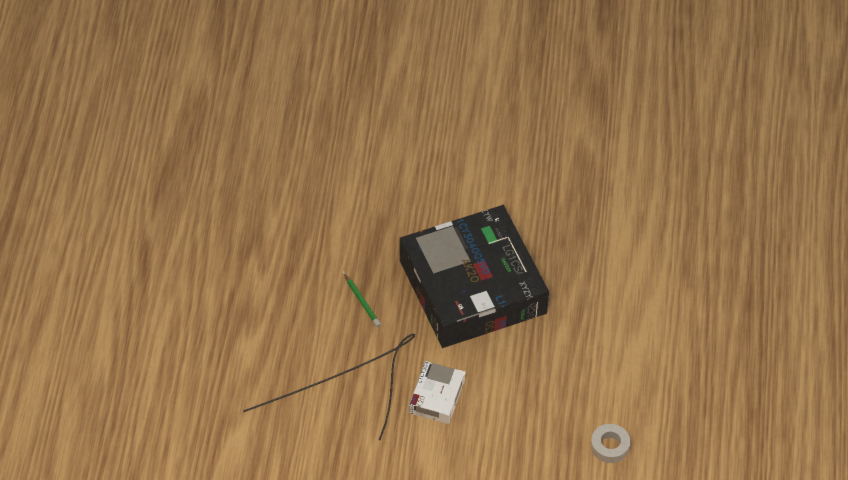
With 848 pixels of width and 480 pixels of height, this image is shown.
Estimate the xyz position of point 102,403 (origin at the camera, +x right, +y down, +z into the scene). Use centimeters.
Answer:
(-51.3, 26.1, 395.6)

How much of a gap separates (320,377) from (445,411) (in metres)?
0.217

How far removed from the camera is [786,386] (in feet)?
13.094

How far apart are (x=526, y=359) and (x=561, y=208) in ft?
1.024

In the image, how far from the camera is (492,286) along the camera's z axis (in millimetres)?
4017

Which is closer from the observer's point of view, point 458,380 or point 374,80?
point 458,380

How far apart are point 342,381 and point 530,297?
0.332 m

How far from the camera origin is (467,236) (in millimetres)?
4075

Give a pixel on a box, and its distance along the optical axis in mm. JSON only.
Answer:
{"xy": [437, 392], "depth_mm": 3943}

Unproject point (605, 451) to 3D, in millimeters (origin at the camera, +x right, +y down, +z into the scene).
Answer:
(285, 332, 3893)

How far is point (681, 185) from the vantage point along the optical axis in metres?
4.226

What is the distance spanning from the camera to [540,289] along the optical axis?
13.173ft

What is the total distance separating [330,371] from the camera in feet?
13.112

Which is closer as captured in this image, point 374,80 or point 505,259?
point 505,259

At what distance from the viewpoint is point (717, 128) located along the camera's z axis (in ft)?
14.107

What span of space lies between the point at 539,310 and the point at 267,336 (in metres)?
0.445

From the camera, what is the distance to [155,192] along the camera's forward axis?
4.203 meters
